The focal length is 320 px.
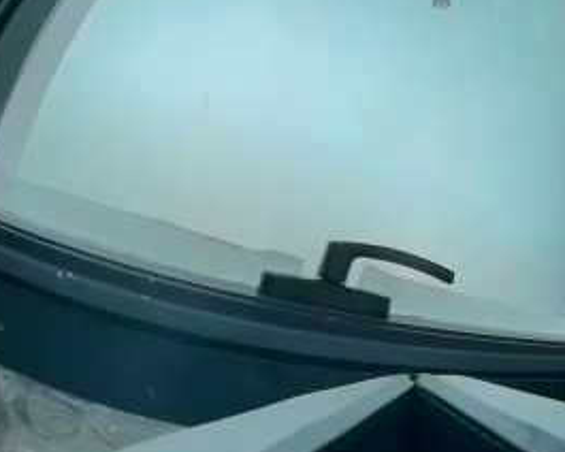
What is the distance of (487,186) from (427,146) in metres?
0.093

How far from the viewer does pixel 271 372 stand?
242mm

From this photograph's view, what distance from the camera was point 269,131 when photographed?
323 millimetres

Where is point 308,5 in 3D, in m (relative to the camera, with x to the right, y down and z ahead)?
(0.014, -0.252, 0.335)

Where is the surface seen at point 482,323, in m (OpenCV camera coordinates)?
(0.226, 0.119, 0.317)

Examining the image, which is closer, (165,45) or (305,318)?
(305,318)

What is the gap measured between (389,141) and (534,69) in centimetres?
28.4

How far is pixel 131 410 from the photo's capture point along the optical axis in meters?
0.237

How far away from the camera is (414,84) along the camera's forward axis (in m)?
0.334

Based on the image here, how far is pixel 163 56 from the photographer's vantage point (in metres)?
0.326

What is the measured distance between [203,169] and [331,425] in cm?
27.6

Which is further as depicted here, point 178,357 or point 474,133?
point 474,133

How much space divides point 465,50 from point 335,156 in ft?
0.783

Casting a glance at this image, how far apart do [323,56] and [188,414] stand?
0.356 metres

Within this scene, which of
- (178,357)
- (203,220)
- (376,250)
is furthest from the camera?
(203,220)

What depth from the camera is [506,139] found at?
13.20 inches

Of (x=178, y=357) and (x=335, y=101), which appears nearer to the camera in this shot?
(x=178, y=357)

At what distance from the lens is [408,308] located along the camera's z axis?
1.035 ft

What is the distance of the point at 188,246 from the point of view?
312 mm

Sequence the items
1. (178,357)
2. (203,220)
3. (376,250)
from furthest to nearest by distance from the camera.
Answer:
(203,220)
(376,250)
(178,357)

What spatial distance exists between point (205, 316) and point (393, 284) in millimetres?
187

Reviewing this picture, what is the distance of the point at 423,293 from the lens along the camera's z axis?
0.317 metres

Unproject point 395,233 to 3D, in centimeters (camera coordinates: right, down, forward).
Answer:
(11.5, 0.8, 32.0)
